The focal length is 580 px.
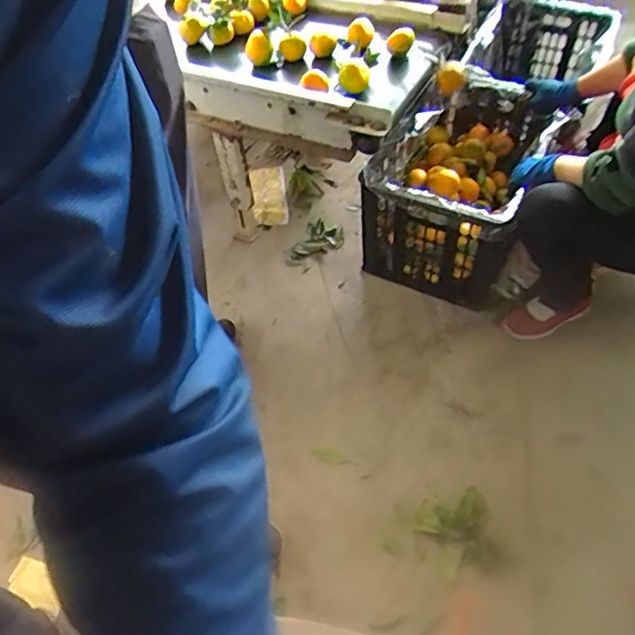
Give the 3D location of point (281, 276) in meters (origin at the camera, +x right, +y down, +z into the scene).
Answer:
(-0.103, -0.115, 1.627)

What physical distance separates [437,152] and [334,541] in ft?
3.499

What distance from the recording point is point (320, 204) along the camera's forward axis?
181.1 centimetres

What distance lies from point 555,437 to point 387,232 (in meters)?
0.619

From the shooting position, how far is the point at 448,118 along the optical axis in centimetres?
168.9

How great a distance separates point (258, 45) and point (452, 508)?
1.172 meters

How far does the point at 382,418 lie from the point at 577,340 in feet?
1.686

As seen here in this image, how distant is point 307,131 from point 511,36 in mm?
1172

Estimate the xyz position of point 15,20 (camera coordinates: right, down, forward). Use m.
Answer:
(-0.078, -0.077, 0.148)

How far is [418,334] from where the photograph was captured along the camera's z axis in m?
1.408

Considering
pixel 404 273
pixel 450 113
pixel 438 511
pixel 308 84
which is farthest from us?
pixel 450 113

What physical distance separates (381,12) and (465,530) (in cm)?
130.9

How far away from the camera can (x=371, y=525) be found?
116.0 centimetres

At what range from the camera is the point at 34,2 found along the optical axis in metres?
0.150

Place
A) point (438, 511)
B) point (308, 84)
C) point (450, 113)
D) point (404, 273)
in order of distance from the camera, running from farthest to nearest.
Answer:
point (450, 113) > point (404, 273) > point (308, 84) > point (438, 511)

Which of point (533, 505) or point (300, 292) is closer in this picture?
point (533, 505)

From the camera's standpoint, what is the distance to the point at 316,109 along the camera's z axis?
4.248ft

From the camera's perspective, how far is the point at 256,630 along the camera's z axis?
246 mm

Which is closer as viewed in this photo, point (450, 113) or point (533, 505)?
point (533, 505)

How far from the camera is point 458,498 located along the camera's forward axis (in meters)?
1.187

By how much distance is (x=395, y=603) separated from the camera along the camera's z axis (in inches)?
41.71

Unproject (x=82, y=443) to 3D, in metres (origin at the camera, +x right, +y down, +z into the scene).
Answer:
(-0.091, 0.049, 0.222)

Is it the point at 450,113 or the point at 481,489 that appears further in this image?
the point at 450,113
